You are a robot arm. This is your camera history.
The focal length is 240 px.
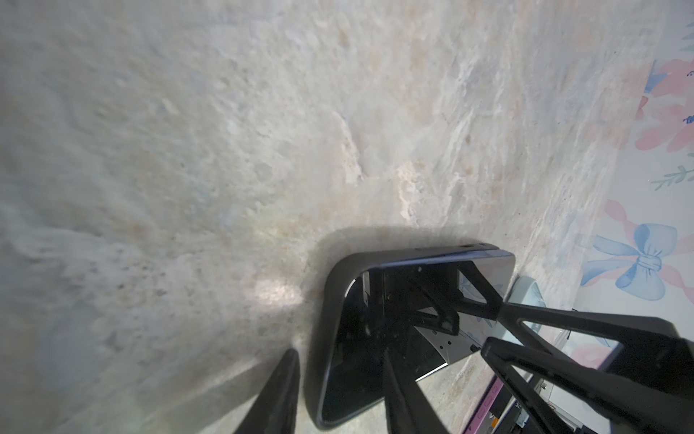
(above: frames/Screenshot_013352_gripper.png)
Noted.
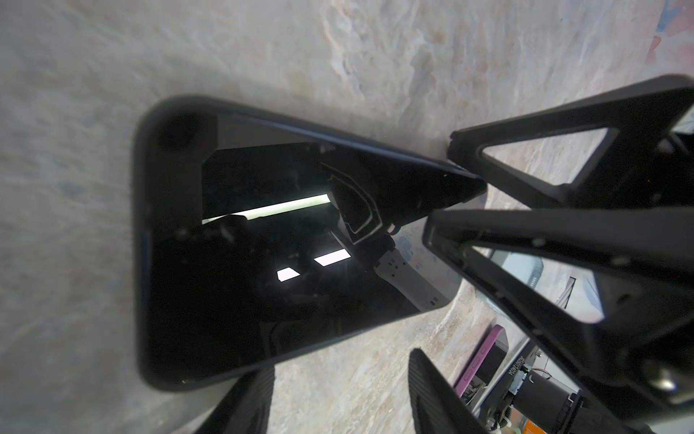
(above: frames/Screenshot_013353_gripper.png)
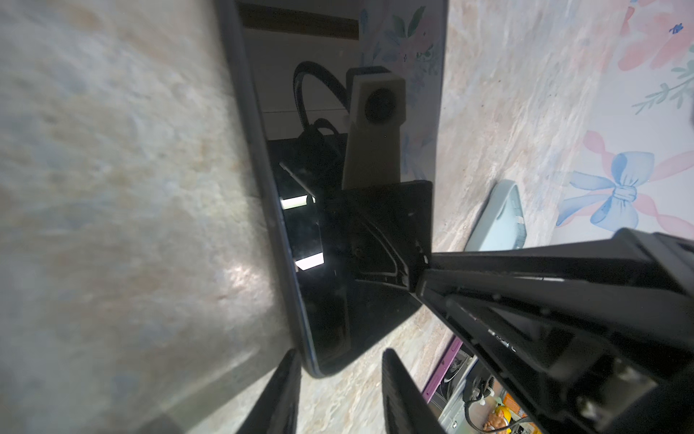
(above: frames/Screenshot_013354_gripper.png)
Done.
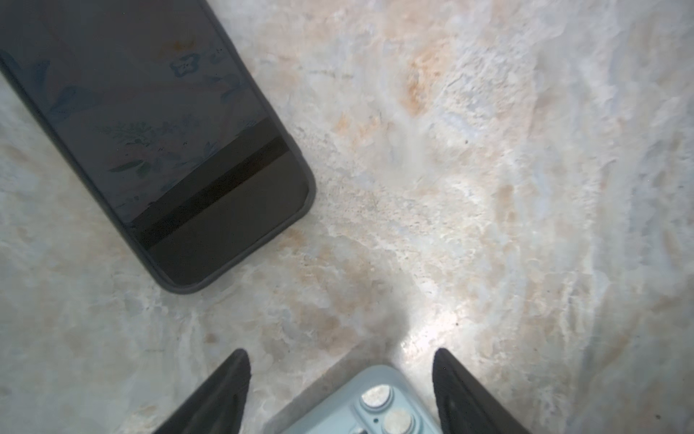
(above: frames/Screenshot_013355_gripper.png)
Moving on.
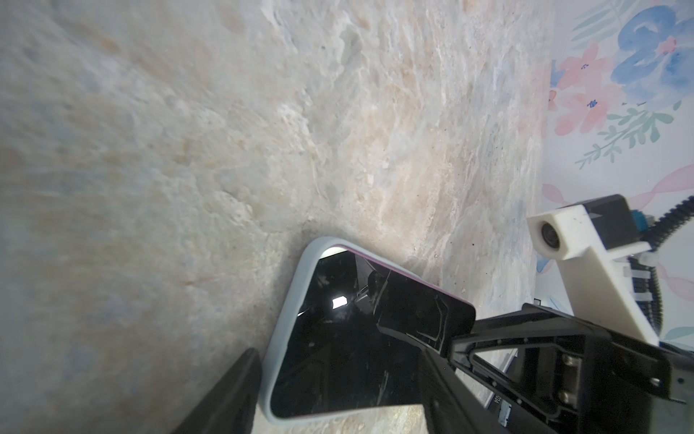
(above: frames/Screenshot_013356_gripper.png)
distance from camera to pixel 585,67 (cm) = 46
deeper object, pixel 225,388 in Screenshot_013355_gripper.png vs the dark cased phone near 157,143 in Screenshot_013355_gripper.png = dark cased phone near 157,143 in Screenshot_013355_gripper.png
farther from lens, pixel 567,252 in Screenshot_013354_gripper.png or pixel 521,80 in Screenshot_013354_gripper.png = pixel 521,80 in Screenshot_013354_gripper.png
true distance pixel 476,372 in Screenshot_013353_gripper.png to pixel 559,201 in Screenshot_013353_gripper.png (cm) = 21
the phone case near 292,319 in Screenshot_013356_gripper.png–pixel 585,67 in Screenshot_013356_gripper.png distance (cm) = 67
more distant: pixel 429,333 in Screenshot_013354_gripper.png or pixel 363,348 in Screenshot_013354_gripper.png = pixel 429,333 in Screenshot_013354_gripper.png
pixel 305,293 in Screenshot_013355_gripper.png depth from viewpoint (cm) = 11
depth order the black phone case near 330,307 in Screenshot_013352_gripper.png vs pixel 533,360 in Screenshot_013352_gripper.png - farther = pixel 533,360 in Screenshot_013352_gripper.png
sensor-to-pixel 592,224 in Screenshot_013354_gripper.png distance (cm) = 50
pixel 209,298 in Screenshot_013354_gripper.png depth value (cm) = 7
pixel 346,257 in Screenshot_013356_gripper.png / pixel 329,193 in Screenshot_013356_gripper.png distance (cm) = 3
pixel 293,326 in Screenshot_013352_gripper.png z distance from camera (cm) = 9
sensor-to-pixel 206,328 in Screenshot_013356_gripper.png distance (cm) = 8
